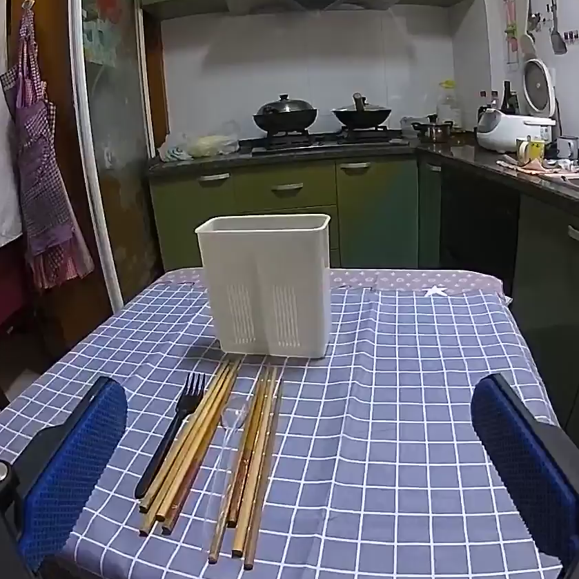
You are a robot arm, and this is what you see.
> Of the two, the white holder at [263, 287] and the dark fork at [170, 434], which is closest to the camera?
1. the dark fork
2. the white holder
1. the dark fork
